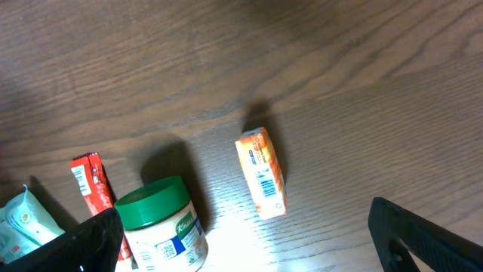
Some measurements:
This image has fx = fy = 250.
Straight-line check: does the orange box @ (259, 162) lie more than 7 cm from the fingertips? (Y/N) Y.
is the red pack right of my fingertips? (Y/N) N.
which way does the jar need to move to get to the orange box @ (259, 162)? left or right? right
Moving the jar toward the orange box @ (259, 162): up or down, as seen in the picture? up
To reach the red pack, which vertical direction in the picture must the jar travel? up
